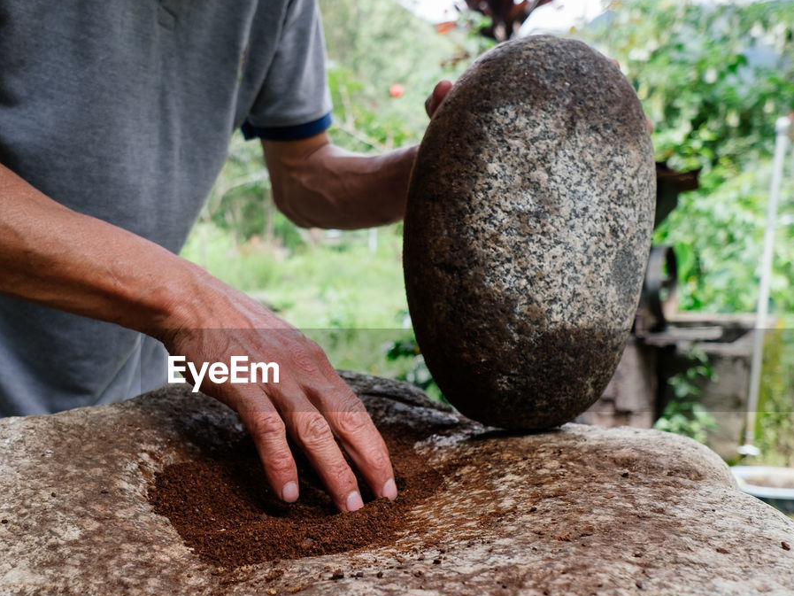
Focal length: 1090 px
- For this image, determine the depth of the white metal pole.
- 3.79 meters
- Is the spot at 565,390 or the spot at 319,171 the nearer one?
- the spot at 565,390
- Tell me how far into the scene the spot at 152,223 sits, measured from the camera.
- 1.77 meters
